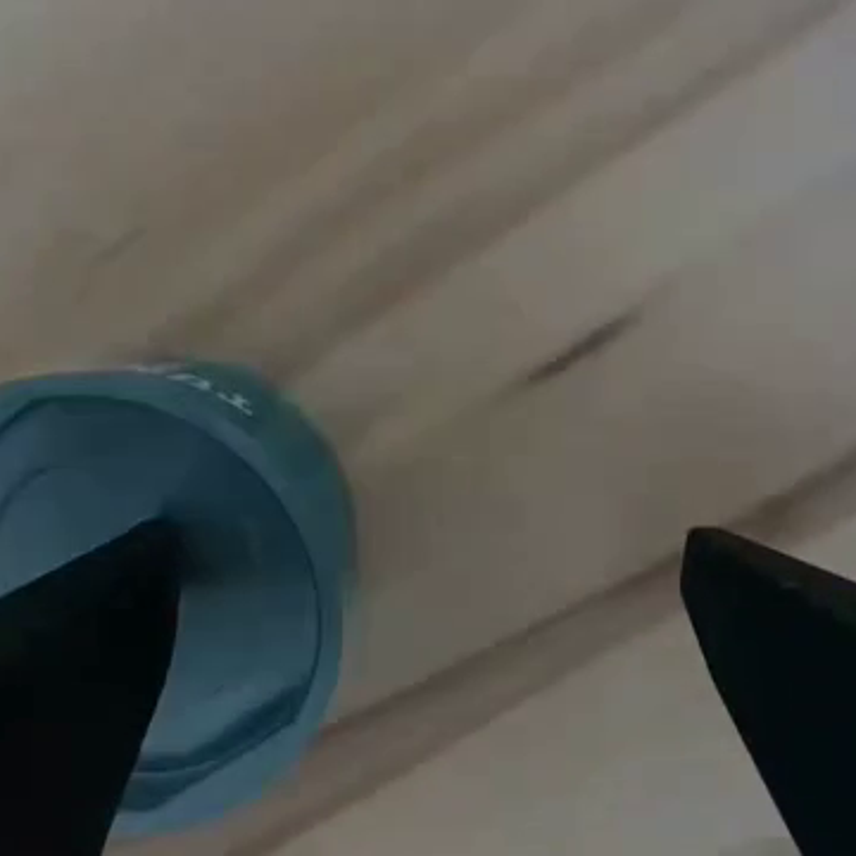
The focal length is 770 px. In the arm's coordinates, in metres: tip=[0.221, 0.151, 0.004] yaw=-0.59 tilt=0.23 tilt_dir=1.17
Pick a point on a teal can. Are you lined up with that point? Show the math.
Teal can: at (238, 607)
Spot straight below the gripper: (447, 540)
Gap right in the image ≈ -0.031 m
Gap up in the image ≈ -0.006 m
Image right, in the arm's axes = (cos(yaw), sin(yaw)) = (cos(-0.59), sin(-0.59)) = (0.831, -0.556)
Image up, in the arm's axes = (-sin(yaw), cos(yaw)) = (0.556, 0.831)
Move = gap right × image right + gap up × image up = -0.031 × (0.831, -0.556) + (-0.006) × (0.556, 0.831) = (-0.029, 0.012) m
New position = tip + move = (0.221, 0.151) + (-0.029, 0.012) = (0.192, 0.163) m
Distance to move = √((-0.029)² + 0.012²) = 0.031 m
Lined up (within 0.02 m)? 0.031 ≥ 0.02, so no
